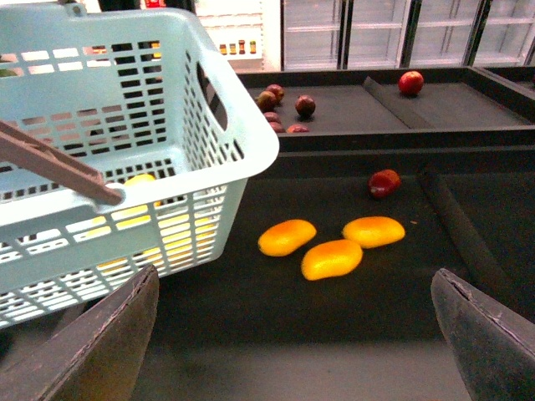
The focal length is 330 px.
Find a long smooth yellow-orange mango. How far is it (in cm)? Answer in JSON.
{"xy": [287, 236], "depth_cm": 61.4}
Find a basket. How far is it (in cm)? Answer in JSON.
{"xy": [121, 89], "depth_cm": 41.2}
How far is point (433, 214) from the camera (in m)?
0.75
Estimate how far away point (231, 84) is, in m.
0.30
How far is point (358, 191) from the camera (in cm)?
81.5
